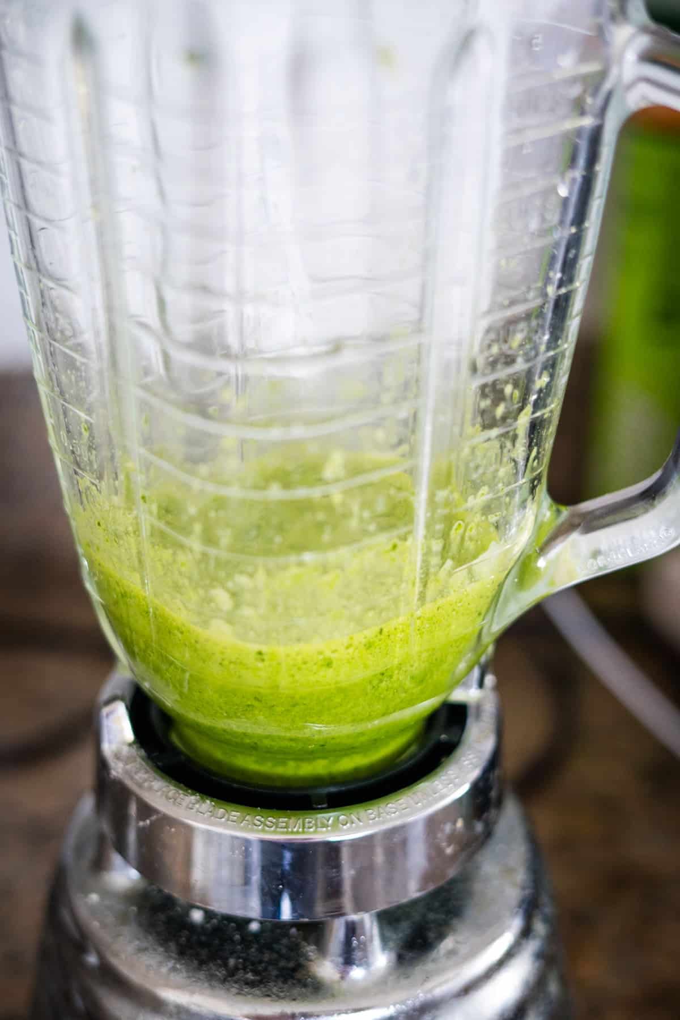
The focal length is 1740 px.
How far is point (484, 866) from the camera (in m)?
0.45
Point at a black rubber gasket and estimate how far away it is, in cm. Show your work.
Pixel: (294, 797)
Endpoints: (148, 757), (436, 766)
Apparent size = √((436 − 148)² + (766 − 757)²) = 288 px
Real size ≈ 7.2 cm
Depth = focal length × real size / apparent size = 1740 × 7.2 / 288 = 43.5 cm
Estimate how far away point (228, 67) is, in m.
0.35
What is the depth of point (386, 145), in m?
0.36
